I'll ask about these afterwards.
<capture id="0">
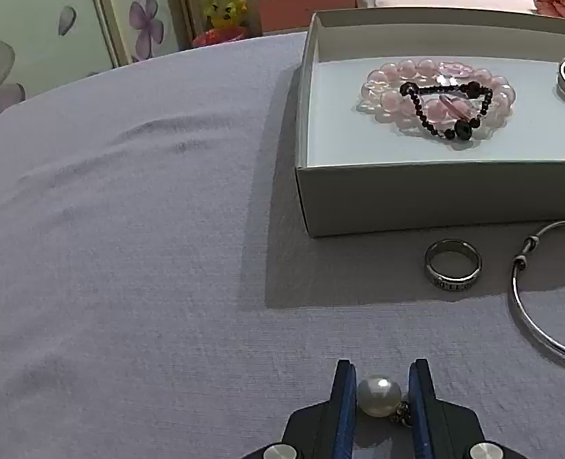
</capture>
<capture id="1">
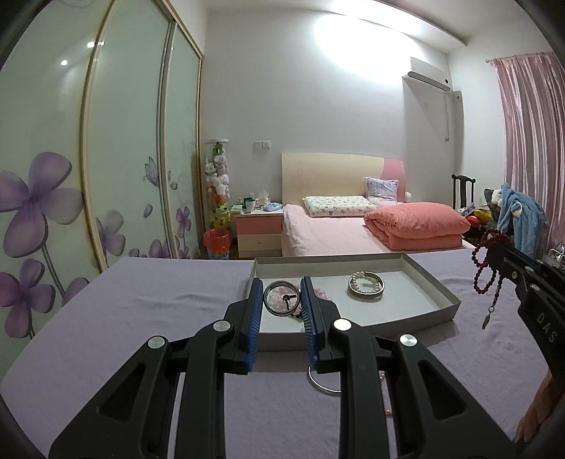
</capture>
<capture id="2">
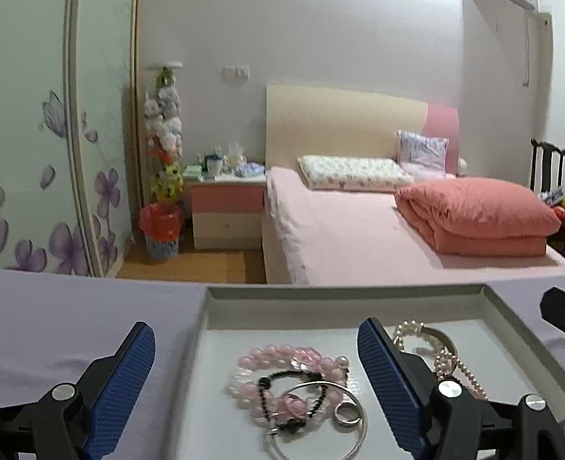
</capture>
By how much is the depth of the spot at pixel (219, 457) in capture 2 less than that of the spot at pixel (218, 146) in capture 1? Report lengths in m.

1.772

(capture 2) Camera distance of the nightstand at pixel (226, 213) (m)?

1.915

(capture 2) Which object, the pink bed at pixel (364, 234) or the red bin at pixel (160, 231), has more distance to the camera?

red bin

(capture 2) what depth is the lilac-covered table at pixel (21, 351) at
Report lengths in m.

0.223

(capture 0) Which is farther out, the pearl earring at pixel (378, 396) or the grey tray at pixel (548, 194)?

grey tray

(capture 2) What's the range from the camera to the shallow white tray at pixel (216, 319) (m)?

0.302

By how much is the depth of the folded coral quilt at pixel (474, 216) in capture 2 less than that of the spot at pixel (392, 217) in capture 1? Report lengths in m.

0.171

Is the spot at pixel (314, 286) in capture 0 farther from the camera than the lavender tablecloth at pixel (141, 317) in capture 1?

no

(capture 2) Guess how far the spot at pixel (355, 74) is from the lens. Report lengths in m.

2.000

